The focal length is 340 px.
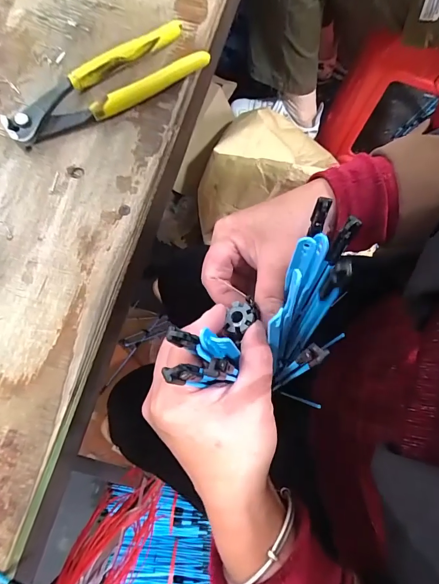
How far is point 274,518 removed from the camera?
18.9 centimetres

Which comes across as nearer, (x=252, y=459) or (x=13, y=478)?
(x=252, y=459)

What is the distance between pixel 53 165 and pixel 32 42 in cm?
13.0

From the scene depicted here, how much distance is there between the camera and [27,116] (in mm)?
273

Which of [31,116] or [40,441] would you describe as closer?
[40,441]

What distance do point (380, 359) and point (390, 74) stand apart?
73.6 centimetres

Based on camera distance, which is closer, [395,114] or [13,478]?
[13,478]

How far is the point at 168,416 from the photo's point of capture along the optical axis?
0.18m

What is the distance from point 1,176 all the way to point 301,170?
1.503 feet

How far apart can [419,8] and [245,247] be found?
2.105 ft

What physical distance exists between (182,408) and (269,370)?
0.06 m

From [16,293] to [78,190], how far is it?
89 millimetres

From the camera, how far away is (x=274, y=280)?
236 mm

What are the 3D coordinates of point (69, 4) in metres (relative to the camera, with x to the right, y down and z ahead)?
(-0.135, -0.262, 0.332)

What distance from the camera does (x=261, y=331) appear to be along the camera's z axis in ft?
0.70

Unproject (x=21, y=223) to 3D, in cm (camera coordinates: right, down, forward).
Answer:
(-14.5, -5.0, 26.4)

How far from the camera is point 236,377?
19.6cm

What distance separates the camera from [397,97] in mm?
1214

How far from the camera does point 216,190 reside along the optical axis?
26.59 inches

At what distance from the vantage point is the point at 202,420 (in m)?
0.18

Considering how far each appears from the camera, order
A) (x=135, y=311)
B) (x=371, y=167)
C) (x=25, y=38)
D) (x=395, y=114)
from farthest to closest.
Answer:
(x=395, y=114)
(x=135, y=311)
(x=25, y=38)
(x=371, y=167)

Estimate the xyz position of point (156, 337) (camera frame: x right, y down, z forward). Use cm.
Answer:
(-18.4, 13.6, 101.3)

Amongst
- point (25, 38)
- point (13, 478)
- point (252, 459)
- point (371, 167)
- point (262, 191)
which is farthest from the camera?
point (262, 191)
